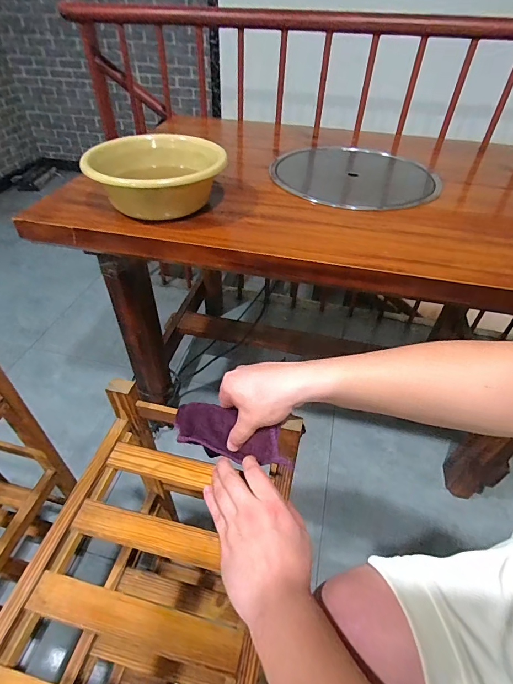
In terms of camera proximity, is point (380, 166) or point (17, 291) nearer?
point (380, 166)

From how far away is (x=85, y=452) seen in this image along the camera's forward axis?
1.237 metres

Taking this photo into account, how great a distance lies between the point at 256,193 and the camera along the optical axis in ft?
2.614

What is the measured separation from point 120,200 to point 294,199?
1.135ft

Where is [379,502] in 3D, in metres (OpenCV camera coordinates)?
(0.373, 0.485, 1.112)

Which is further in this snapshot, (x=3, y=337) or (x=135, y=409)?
(x=3, y=337)

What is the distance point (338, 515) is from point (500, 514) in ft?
1.569

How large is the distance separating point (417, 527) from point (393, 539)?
89mm

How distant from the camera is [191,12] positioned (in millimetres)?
1204

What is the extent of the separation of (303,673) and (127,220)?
26.70 inches

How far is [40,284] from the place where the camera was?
73.61 inches

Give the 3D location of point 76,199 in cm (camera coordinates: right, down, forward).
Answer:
(-37.1, -29.4, 75.6)

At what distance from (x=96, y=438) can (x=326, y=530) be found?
2.673ft

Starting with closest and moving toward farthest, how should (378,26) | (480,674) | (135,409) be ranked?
1. (480,674)
2. (135,409)
3. (378,26)

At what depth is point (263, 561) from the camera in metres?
0.354

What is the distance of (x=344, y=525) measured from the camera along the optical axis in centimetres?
104.6

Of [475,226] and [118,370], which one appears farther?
[118,370]

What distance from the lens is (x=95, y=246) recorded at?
685 mm

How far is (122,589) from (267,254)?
1.894 feet

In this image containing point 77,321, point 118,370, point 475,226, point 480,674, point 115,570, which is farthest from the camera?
point 77,321

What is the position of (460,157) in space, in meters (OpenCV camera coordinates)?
(0.572, -0.517, 1.028)

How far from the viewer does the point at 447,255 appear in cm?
62.4

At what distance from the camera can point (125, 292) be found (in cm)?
85.9
